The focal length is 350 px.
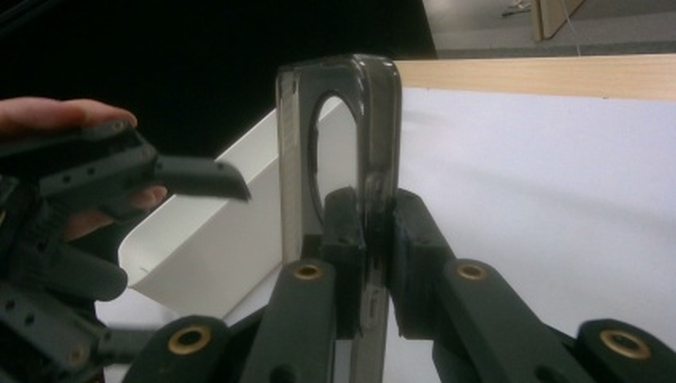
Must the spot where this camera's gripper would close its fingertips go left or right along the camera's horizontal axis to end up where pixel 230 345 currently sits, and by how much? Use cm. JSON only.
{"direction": "left", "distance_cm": 2.7}

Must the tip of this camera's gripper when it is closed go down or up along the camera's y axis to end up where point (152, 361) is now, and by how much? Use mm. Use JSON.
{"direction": "down", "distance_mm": 19}

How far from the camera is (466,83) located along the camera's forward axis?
0.46m

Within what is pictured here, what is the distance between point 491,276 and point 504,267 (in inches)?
7.89

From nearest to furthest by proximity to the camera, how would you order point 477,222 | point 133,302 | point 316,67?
point 316,67, point 477,222, point 133,302

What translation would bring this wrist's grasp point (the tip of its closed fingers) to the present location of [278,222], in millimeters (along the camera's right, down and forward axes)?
(-65, 23, 216)

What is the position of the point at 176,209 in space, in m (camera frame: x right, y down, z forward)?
(-0.171, 0.019, 0.366)

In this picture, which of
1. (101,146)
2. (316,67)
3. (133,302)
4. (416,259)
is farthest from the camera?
(133,302)

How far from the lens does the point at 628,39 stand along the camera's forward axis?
52.29 inches

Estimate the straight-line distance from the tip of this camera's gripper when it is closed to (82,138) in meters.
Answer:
0.14

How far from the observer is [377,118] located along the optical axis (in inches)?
3.20

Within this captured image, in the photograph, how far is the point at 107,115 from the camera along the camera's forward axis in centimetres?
16.9

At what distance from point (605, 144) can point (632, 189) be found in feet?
0.17

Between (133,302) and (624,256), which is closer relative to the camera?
(624,256)

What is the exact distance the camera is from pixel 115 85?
0.84 meters

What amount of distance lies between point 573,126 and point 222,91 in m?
0.90

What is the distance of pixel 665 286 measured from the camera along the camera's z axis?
0.633 feet

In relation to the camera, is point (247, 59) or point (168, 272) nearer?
point (168, 272)

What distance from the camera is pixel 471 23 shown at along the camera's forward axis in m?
2.05

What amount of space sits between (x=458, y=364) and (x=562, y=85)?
16.03 inches

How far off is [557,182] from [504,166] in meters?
0.05

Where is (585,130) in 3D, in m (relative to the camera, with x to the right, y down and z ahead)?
(0.210, -0.052, 0.291)

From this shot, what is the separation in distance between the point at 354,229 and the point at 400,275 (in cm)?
1.5

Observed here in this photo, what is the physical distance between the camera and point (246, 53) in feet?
3.36

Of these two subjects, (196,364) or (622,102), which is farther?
(622,102)

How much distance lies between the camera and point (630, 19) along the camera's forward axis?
140.0 centimetres

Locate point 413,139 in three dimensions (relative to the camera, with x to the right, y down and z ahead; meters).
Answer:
(0.087, -0.059, 0.394)
